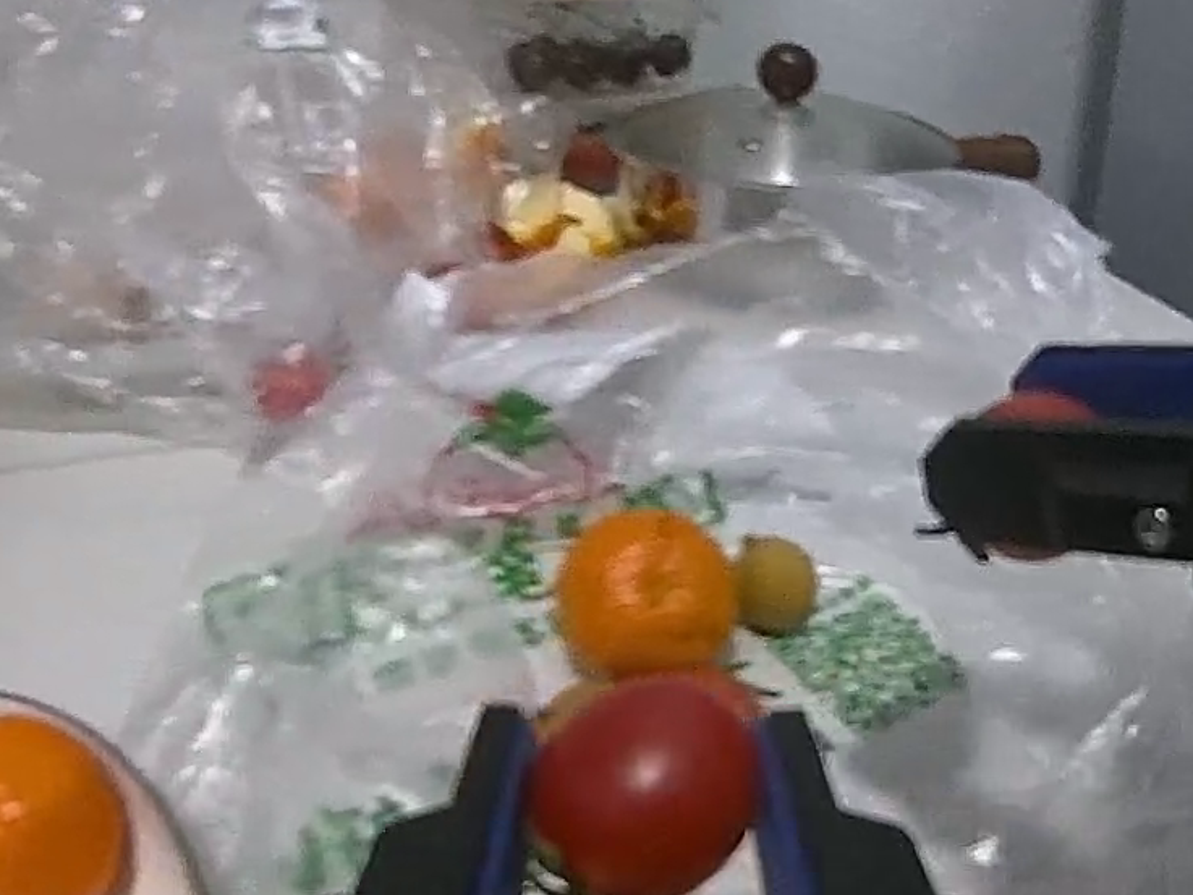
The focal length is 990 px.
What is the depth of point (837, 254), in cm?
28.0
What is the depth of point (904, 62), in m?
0.75
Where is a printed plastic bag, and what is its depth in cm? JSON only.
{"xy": [853, 656], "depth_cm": 25.8}
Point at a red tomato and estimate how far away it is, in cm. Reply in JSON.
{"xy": [643, 805], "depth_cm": 10.3}
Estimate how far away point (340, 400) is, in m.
0.27
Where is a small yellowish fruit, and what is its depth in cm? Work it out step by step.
Position in the image: (776, 583)
Endpoints: (776, 536), (776, 636)
Apparent size = 636 - 536 = 100 px
True size ≈ 2.7 cm
Distance = focal length * true size / apparent size = 990 * 2.7 / 100 = 26.7 cm
